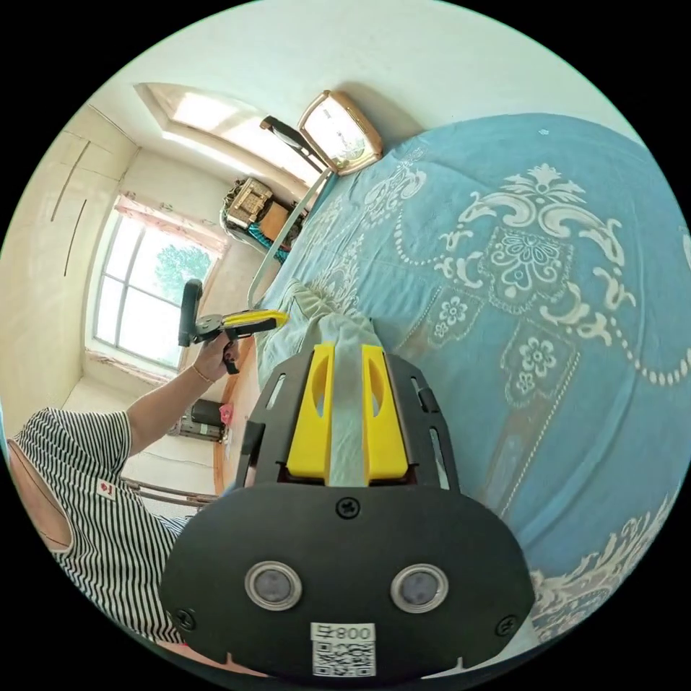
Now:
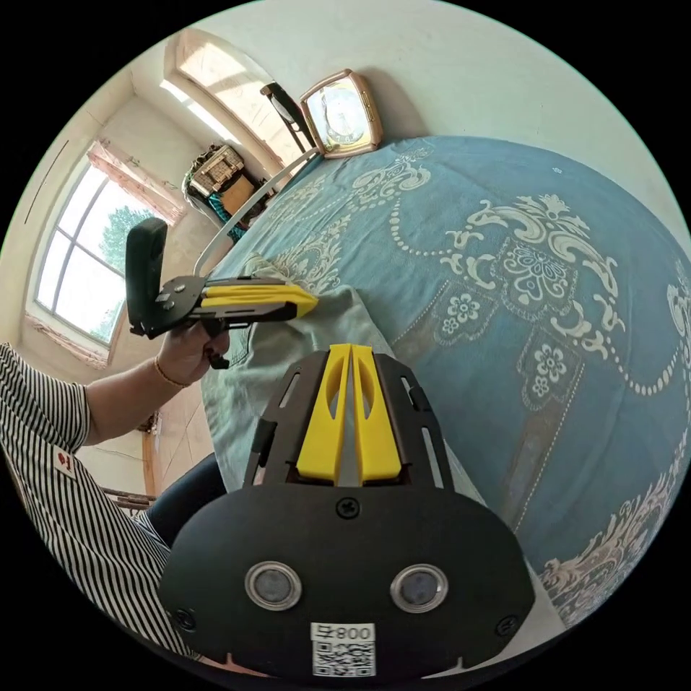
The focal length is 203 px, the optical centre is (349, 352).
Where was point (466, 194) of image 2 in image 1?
[457, 190]
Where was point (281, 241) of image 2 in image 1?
[314, 266]
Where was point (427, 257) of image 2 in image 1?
[423, 266]
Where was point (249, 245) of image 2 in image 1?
[290, 271]
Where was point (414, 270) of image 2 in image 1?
[413, 281]
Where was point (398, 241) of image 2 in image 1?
[401, 254]
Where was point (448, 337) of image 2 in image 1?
[439, 340]
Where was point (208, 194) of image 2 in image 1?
[246, 225]
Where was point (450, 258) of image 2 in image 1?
[442, 264]
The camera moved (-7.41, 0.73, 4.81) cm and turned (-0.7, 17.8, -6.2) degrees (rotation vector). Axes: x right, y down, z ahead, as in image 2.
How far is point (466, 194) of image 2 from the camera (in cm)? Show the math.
In image 1: (457, 190)
Lens distortion: too large to triangulate
Depth ~ 25.9 cm
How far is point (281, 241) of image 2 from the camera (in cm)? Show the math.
In image 1: (314, 266)
Lens distortion: too large to triangulate
Depth ~ 51.2 cm
